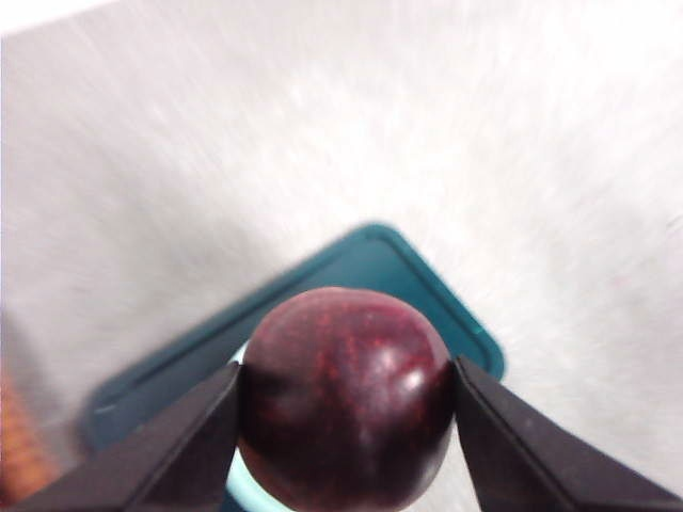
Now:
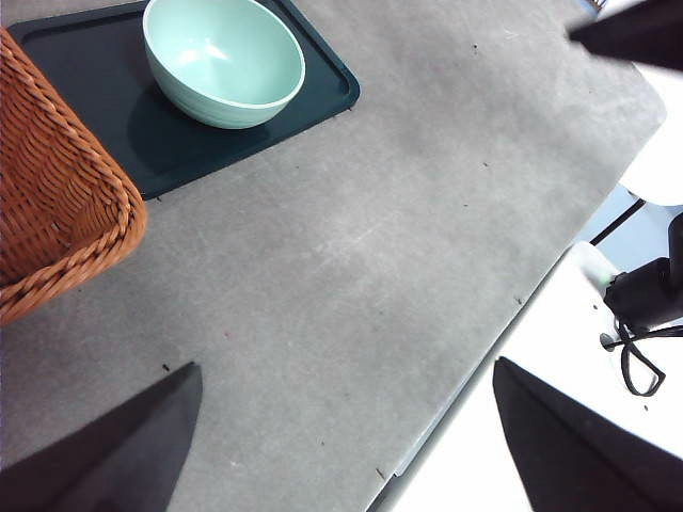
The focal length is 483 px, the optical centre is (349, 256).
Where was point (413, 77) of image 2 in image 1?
[585, 306]
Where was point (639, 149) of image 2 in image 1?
out of view
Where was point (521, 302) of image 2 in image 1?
out of view
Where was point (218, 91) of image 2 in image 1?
hidden
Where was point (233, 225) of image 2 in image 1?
out of view
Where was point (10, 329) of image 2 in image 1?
out of view
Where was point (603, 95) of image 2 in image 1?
out of view
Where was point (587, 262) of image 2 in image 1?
out of view
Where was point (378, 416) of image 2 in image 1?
out of view
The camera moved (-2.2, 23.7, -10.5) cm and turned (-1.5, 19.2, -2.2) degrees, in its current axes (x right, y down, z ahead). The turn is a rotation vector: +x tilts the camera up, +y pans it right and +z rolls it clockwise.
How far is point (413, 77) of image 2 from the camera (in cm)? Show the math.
In image 1: (585, 306)
Lens distortion: small
Corrected for the turn = (585, 306) rotated by (1.5, -19.2, 2.2) degrees = (405, 294)
Parallax in y = 294 − 77 = 217 px
Pixels from centre = 294 − 256 = 38 px
Depth = (focal length × move down − pixels from centre × move ahead) ÷ parallax = (483 × 23.7 − 38 × (-10.5)) ÷ 217 = (11447.1 − (-399)) ÷ 217 = 11846.1 ÷ 217 = 54.6 cm
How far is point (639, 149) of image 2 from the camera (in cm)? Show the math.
In image 1: out of view, so can't triangulate
Estimated depth ≈ 71.4 cm
